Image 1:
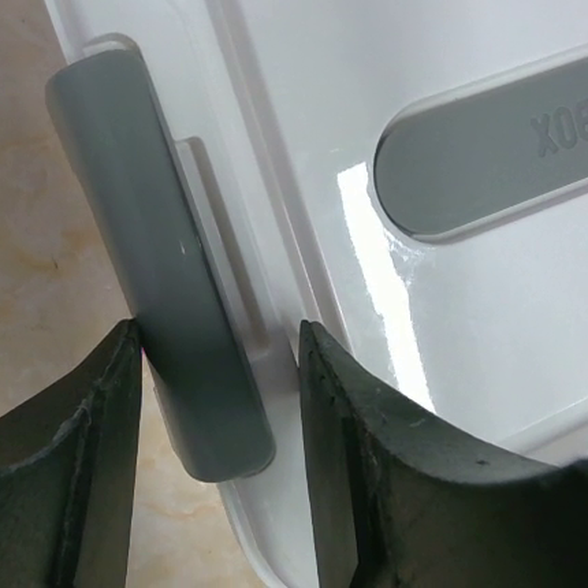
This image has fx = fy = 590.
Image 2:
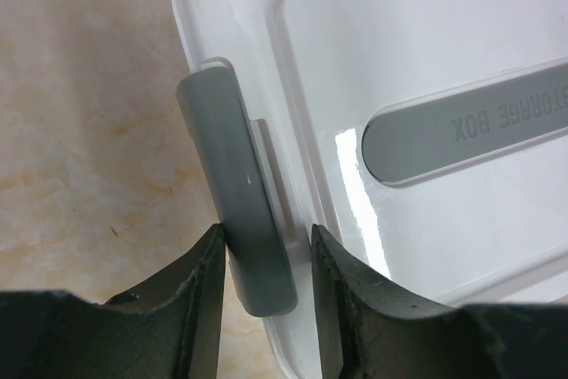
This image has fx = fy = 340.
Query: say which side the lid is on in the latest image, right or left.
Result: Right.
